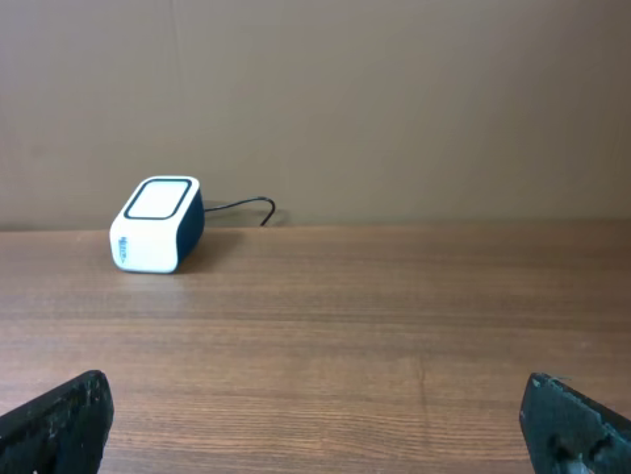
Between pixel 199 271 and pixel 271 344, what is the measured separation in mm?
178

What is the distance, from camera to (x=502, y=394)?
33.0cm

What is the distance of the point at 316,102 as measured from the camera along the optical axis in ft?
1.883

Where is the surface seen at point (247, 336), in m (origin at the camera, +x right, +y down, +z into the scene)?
(-0.065, 0.096, 0.412)

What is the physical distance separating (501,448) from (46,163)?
2.257ft

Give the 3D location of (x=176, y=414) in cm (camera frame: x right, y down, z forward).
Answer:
(-10.7, 13.6, 32.8)

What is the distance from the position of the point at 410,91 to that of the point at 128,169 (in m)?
0.423

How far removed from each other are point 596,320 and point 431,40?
1.216ft

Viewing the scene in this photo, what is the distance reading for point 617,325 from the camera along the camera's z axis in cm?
39.8

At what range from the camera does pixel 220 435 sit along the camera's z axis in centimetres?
30.9

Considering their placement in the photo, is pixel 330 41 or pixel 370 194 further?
pixel 370 194

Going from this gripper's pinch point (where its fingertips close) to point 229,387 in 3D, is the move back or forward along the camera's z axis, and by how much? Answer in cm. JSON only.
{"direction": "forward", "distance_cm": 25.7}

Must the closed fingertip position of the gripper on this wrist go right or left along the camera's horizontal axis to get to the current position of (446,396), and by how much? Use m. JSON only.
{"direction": "right", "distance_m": 0.102}

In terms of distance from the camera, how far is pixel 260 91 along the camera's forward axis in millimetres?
573

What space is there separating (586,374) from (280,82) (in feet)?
1.544

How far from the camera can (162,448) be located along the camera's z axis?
30.1 centimetres

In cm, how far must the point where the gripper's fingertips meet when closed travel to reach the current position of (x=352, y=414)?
24.7

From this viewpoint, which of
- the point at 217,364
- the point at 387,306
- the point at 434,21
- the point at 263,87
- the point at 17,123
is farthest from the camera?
the point at 17,123

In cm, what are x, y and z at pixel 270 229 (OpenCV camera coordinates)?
(-6.7, -1.1, 63.2)

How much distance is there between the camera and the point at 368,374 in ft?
1.169

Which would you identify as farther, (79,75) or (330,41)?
(79,75)

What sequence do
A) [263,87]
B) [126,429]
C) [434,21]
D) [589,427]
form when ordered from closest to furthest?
[589,427]
[126,429]
[434,21]
[263,87]

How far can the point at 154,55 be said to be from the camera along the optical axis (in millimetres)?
562

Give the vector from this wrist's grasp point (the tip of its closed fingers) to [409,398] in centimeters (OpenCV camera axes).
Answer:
(7.3, 9.1, 23.7)

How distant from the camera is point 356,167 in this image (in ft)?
2.002

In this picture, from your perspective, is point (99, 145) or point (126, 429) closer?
point (126, 429)

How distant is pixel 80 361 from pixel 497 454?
353 mm
